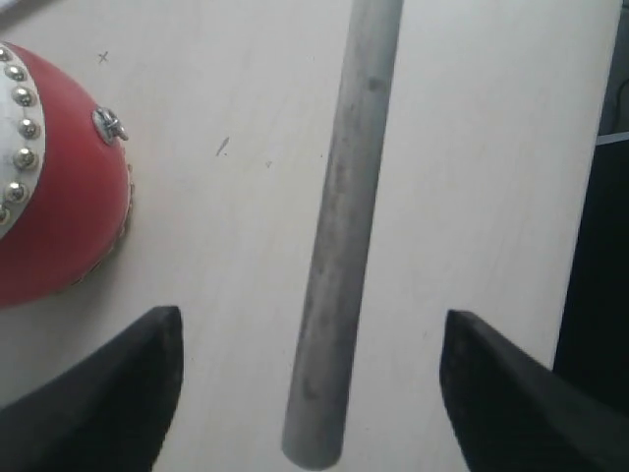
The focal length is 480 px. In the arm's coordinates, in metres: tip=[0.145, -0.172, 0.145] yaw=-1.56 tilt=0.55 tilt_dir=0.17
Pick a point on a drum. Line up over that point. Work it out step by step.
Drum: pixel (64, 174)
Where the gripper would land: (341, 320)
Error right in the image: about -0.122 m
Error up in the image: about 0.067 m
Image right, in the arm's axes = (cos(yaw), sin(yaw)) = (cos(-1.56), sin(-1.56)) = (0.011, -1.000)
Image up, in the arm's axes = (-sin(yaw), cos(yaw)) = (1.000, 0.011)
Move = error right * image right + error up * image up = -0.122 * (0.011, -1.000) + 0.067 * (1.000, 0.011) = (0.066, 0.123) m
Goal = tip + move = (0.145, -0.172) + (0.066, 0.123) = (0.211, -0.049) m
Distance to move = sqrt(0.066^2 + 0.123^2) = 0.140 m
Lined up before moving (within 0.02 m)? 0.140 >= 0.02, so no
